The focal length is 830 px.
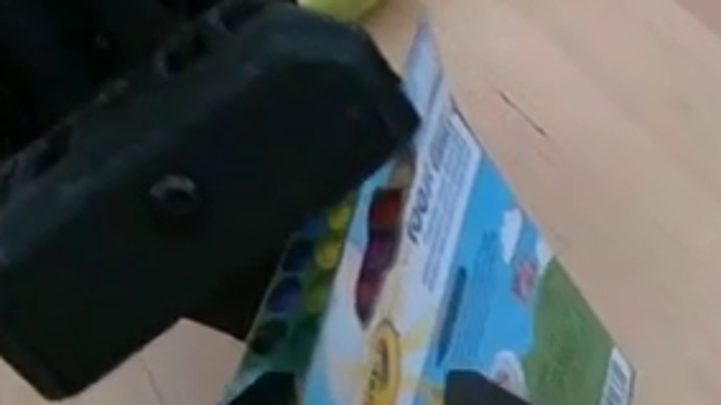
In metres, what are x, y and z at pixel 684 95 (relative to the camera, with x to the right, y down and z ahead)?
(0.101, -0.033, 0.272)

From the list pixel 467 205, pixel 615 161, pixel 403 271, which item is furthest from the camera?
pixel 615 161

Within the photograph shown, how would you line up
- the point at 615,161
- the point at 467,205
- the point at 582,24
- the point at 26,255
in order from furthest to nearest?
the point at 582,24
the point at 615,161
the point at 467,205
the point at 26,255

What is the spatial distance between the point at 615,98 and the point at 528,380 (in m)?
0.141

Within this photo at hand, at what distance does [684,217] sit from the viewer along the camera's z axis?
9.63 inches

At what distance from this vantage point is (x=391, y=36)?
0.291 m

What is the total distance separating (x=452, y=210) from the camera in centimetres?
14.7

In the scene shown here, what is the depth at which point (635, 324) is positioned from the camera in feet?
0.738

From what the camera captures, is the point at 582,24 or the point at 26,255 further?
the point at 582,24

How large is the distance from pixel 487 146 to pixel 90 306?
18.5 cm

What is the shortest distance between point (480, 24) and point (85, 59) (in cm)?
17.9

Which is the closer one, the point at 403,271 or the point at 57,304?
the point at 57,304

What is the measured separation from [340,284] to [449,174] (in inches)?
1.53

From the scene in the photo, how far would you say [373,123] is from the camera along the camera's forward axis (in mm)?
96

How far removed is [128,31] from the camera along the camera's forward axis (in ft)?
0.469

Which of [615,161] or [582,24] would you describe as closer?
[615,161]

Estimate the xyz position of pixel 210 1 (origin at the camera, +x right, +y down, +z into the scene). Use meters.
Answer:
(-0.026, -0.035, 0.145)

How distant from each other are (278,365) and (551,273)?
7.9 cm

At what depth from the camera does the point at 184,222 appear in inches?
3.69

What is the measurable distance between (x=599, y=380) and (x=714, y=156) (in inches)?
4.03

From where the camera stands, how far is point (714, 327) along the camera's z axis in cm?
22.4

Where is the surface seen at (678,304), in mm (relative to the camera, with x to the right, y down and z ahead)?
(85, 28, 228)

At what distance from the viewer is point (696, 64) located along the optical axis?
0.280 meters
